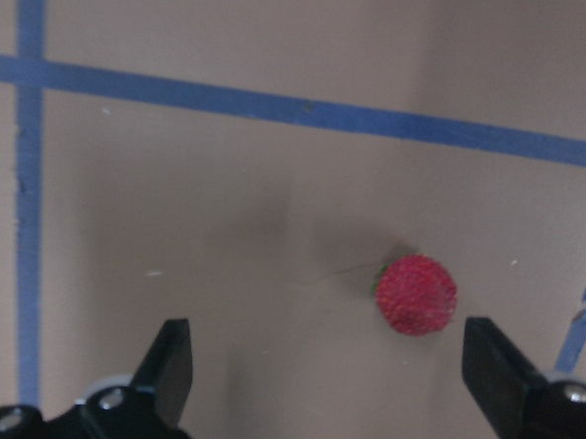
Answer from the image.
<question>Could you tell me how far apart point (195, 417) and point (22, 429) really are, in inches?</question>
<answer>5 inches</answer>
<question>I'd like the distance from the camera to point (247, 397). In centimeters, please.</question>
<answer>Roughly 21 centimeters from the viewpoint.</answer>
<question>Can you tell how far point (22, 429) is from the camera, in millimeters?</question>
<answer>Estimated at 90 millimeters.</answer>
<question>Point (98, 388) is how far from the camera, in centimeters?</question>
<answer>Looks like 20 centimeters.</answer>
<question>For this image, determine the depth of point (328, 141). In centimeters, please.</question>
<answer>The depth is 18 centimeters.</answer>
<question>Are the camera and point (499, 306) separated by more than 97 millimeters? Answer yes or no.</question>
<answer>yes</answer>
